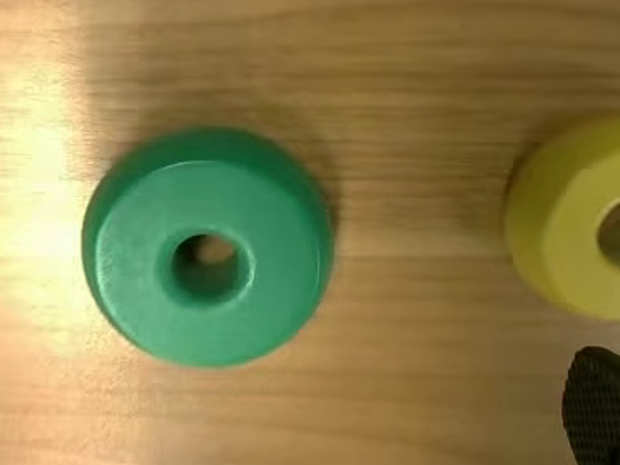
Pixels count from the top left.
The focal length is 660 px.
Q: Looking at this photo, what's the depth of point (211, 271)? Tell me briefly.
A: From where the picture was taken, point (211, 271) is about 0.155 m away.
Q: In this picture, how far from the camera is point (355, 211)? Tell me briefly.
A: Looking through the camera, point (355, 211) is about 0.164 m away.
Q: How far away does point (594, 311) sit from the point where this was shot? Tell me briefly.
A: Point (594, 311) is at a depth of 0.160 m.
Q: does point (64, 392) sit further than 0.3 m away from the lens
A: no
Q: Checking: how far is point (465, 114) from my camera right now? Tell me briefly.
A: Point (465, 114) lies at roughly 0.158 m from the camera.
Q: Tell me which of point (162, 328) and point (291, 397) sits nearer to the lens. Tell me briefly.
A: Of point (162, 328) and point (291, 397), the camera is closer to point (162, 328).
